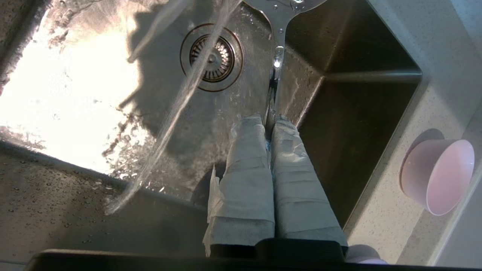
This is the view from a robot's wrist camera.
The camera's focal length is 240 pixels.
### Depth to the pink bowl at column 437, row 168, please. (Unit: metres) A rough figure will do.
0.34 metres.

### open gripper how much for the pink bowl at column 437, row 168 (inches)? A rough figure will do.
4 inches.

